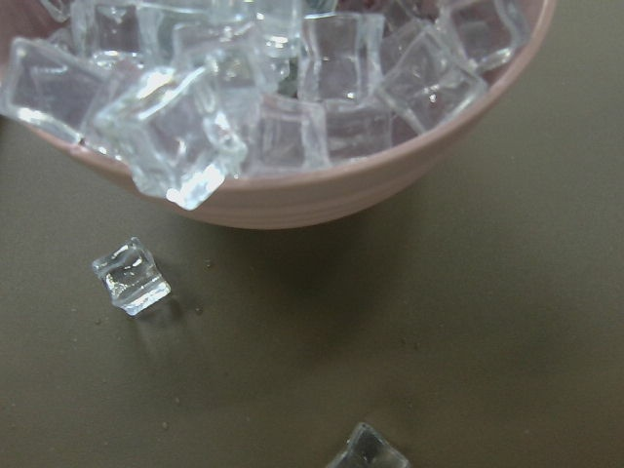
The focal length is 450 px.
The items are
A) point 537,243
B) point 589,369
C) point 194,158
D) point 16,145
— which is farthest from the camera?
point 16,145

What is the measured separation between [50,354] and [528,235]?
219mm

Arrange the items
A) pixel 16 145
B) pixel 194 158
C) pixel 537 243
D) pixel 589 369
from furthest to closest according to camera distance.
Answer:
1. pixel 16 145
2. pixel 537 243
3. pixel 589 369
4. pixel 194 158

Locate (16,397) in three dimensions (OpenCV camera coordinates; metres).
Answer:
(-0.122, 0.066, 0.186)

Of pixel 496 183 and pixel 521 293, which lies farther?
pixel 496 183

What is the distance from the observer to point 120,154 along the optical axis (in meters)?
0.119

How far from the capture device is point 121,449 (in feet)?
0.579

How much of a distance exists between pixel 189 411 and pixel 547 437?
141 mm

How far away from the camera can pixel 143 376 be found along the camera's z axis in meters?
0.188

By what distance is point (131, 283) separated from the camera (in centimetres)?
18.7

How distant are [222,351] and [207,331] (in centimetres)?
1.1

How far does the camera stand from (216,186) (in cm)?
11.6

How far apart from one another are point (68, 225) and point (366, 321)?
0.148 metres

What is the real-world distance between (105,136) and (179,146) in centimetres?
2.0

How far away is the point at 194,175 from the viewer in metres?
0.118

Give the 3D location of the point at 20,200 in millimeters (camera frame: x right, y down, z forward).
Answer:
(-144, -18, 224)

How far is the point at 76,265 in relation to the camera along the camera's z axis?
20.9cm

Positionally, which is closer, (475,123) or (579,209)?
(475,123)

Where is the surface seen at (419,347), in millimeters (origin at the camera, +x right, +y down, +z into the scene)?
(45, 47, 190)

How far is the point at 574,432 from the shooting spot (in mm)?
176

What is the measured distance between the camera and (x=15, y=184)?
227 mm

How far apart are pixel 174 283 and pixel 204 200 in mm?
96

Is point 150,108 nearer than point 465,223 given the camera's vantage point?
Yes
